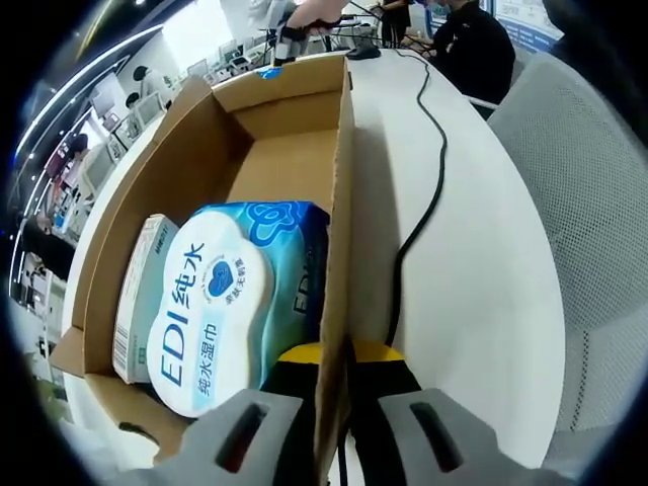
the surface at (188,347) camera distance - 2.8 inches
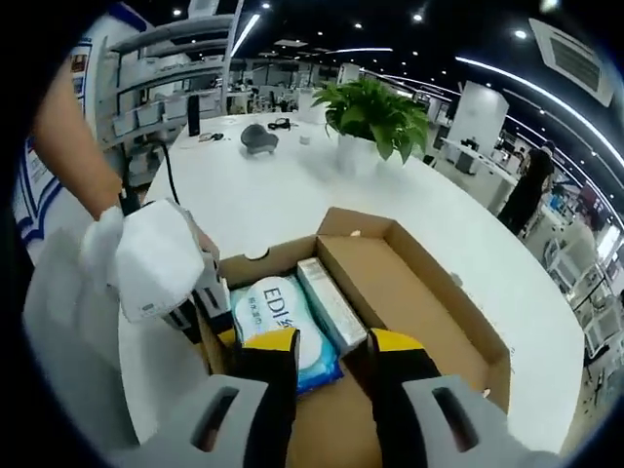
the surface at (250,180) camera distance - 19.6 inches
